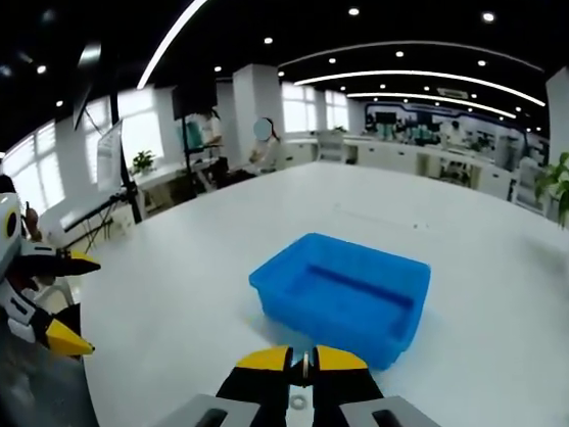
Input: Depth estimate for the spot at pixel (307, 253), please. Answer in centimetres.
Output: 29.0 centimetres
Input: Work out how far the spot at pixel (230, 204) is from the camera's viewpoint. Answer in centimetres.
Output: 61.4 centimetres
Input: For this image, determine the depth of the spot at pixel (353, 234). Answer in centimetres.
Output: 38.4 centimetres
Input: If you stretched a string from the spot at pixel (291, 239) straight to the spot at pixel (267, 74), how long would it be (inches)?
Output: 171.1 inches
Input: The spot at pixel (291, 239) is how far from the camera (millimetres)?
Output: 388 millimetres
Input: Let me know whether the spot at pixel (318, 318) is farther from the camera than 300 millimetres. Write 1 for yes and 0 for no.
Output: 0
